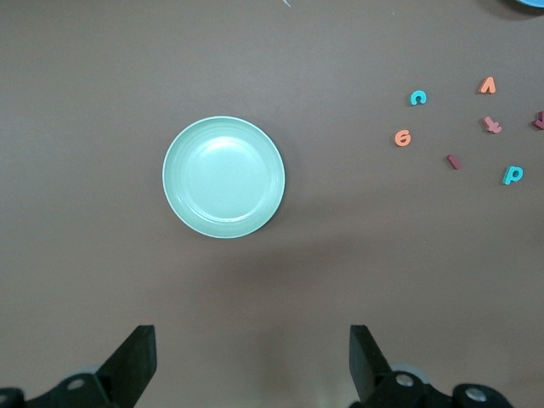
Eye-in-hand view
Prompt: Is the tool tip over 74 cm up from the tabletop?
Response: No

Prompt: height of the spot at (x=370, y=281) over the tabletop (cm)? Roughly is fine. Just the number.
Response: 0

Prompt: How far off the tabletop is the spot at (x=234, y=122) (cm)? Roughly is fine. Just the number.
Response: 2

